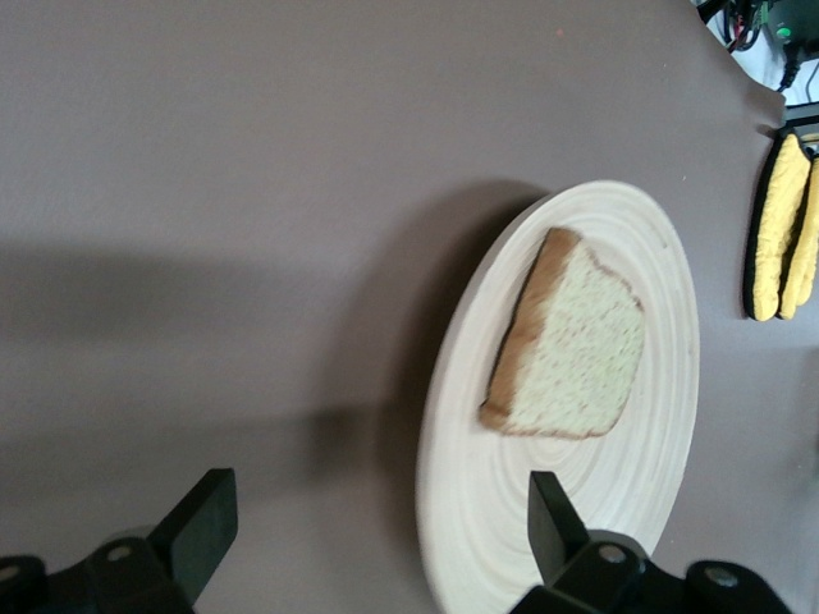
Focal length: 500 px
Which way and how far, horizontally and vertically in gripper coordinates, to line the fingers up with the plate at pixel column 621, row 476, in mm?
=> 173 millimeters to the right, 86 millimeters down.
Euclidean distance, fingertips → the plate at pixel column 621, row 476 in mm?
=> 290 millimeters.
